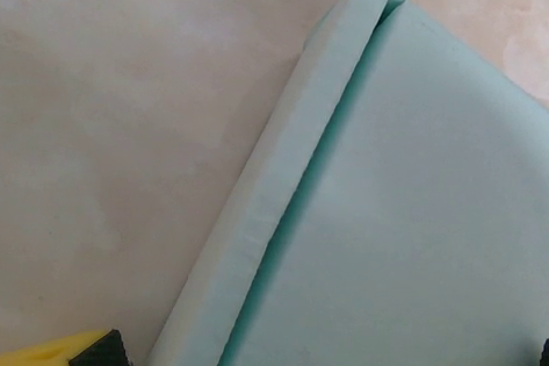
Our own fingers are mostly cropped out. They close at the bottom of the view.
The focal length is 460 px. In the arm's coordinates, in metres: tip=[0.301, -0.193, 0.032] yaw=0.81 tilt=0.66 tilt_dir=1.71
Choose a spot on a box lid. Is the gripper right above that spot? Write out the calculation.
Box lid: at (452, 257)
Going straight down, the gripper lands at: (331, 357)
Error right in the picture ≈ 0.022 m
Error up in the picture ≈ 0.021 m
Picture right, in the arm's axes = (cos(yaw), sin(yaw)) = (cos(0.81), sin(0.81)) = (0.689, 0.724)
Picture up, in the arm's axes = (-sin(yaw), cos(yaw)) = (-0.724, 0.689)
Move = error right × picture right + error up × picture up = 0.022 × (0.689, 0.724) + 0.021 × (-0.724, 0.689) = (0.000, 0.030) m
Goal = tip + move = (0.301, -0.193) + (0.000, 0.030) = (0.301, -0.163) m
Distance to move = √(0.000² + 0.030²) = 0.030 m
Lined up (within 0.02 m)? 0.030 ≥ 0.02, so no
